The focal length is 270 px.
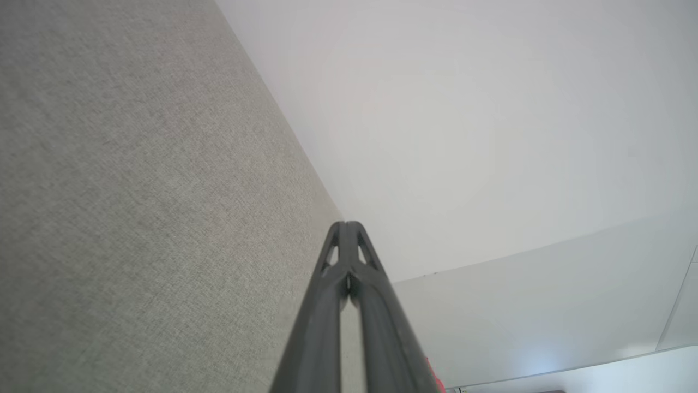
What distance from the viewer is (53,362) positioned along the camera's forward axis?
108 millimetres

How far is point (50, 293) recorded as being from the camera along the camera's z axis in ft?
0.375

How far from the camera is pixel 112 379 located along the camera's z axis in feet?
0.408

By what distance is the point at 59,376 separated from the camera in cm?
10.8

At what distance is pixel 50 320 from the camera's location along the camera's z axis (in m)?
0.112
